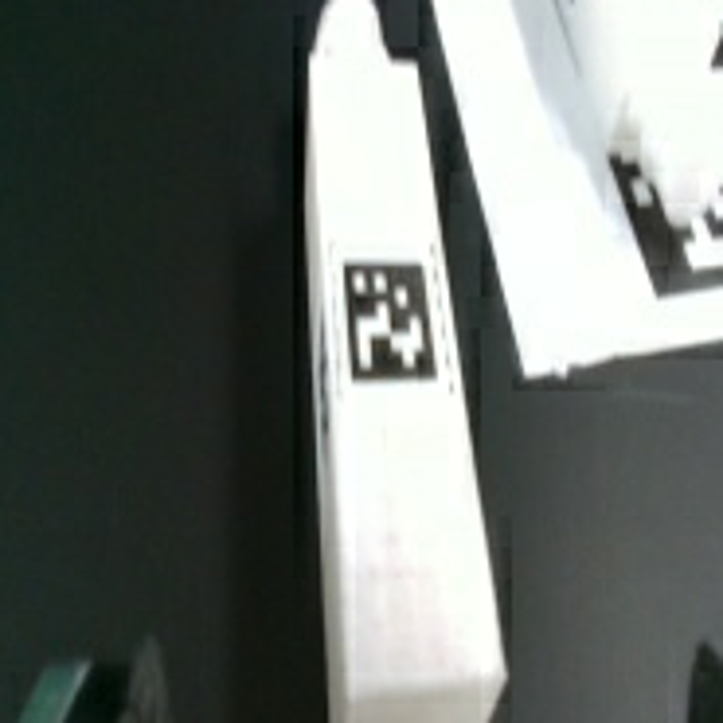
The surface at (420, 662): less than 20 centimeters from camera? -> yes
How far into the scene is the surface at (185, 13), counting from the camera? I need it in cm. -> 21.2 centimeters
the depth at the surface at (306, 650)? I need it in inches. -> 5.6 inches
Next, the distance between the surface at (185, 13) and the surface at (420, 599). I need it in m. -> 0.149 meters
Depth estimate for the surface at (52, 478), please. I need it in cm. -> 15.1 centimeters
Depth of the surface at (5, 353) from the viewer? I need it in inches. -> 6.3 inches
